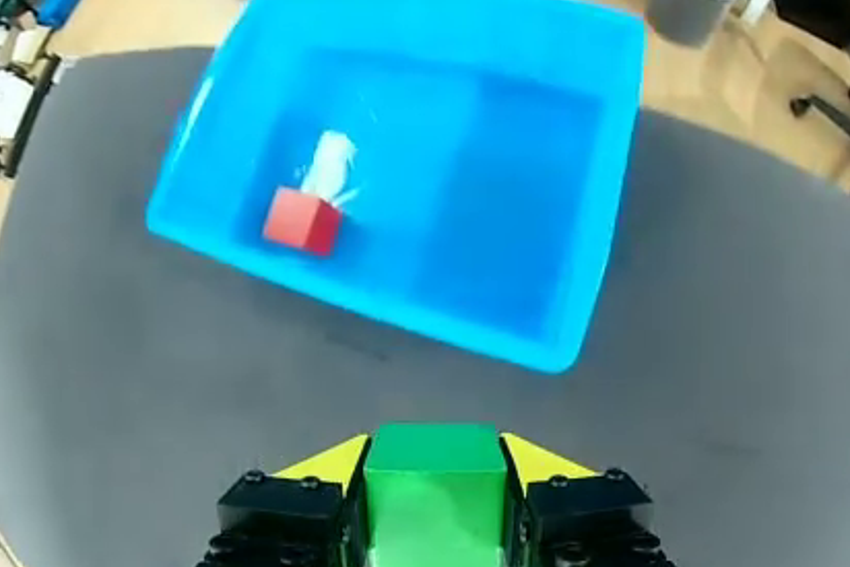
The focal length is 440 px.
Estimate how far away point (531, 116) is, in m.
0.237
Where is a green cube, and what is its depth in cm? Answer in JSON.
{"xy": [434, 477], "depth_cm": 10.2}
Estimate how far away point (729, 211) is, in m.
0.215
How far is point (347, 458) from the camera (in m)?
0.105
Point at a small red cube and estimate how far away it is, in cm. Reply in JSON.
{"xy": [302, 223], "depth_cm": 21.9}
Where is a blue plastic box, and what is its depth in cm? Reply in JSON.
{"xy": [485, 102], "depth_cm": 24.2}
